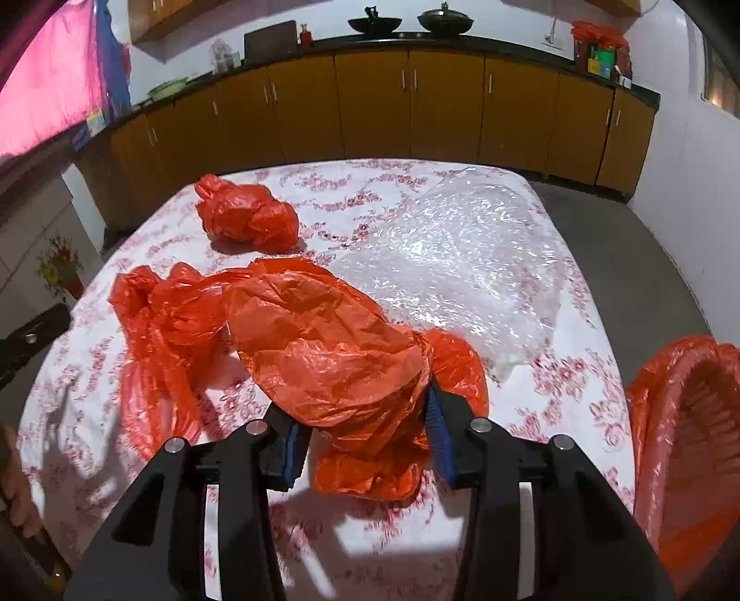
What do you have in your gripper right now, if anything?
A crumpled red plastic bag is between the gripper's jaws.
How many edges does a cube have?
A cube has twelve edges.
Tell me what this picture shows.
It shows a black gripper with a crumpled red plastic bag above a floral-patterned table in a kitchen, with more plastic lying around.
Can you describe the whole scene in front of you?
I'm looking at a kitchen table covered with a white cloth with a red floral pattern, with crumpled red plastic bags and a clear plastic sheet lying on it. My black gripper reaches in from the bottom, and a red-lined bin or basket stands at the right. Behind the table, brown cabinets run under a dark countertop with some cookware on it.
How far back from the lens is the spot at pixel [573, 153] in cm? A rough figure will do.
115 centimetres.
